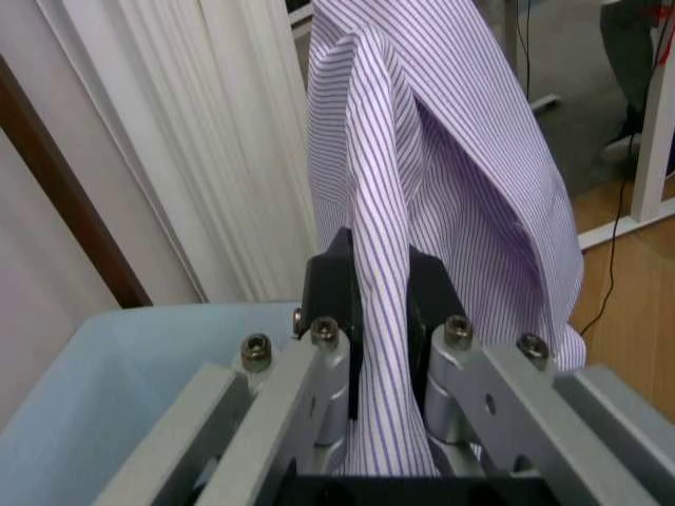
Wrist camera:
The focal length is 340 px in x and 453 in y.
Measured from the camera, is pixel column 413, row 269 farther than pixel column 505, row 82?
1. No 2. Yes
Answer: 1
Measured from the camera, is pixel column 452, row 161 farther than pixel column 164, row 175?
1. No 2. Yes
Answer: 1
Measured from the camera, is pixel column 239, row 36 farther than pixel column 89, row 244?
1. No 2. Yes
Answer: 2
How distant is pixel column 32, row 130 from pixel column 239, row 36?
1. 328 mm 2. 514 mm 3. 804 mm 4. 1259 mm
Answer: 2
the depth at pixel column 32, row 130?
1. 260 mm 2. 1049 mm 3. 522 mm
Answer: 3
